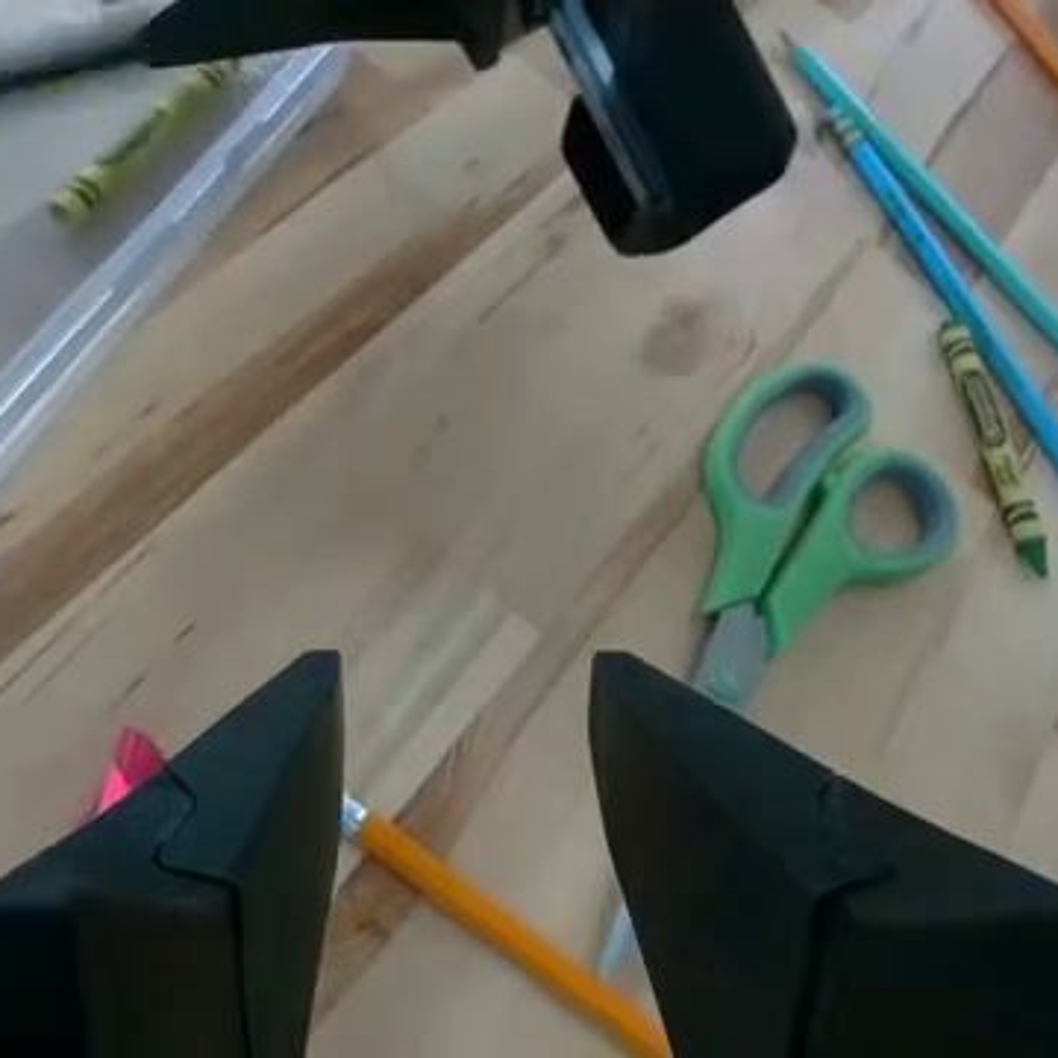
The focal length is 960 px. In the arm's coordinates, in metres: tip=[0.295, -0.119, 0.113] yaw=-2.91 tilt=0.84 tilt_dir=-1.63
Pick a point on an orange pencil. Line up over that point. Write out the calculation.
Orange pencil: at (471, 918)
Spot straight below the gripper: (281, 839)
Error right in the image ≈ 0.042 m
Error up in the image ≈ -0.016 m
Image right, in the arm's axes = (cos(yaw), sin(yaw)) = (cos(-2.91), sin(-2.91)) = (-0.973, -0.230)
Image up, in the arm's axes = (-sin(yaw), cos(yaw)) = (0.230, -0.973)
Move = error right · image right + error up · image up = 0.042 · (-0.973, -0.230) + (-0.016) · (0.230, -0.973) = (-0.045, 0.006) m
Goal = tip + move = (0.295, -0.119) + (-0.045, 0.006) = (0.250, -0.113) m
Distance to move = √((-0.045)² + 0.006²) = 0.045 m
Lined up before the move (within 0.02 m)? 0.045 ≥ 0.02, so no
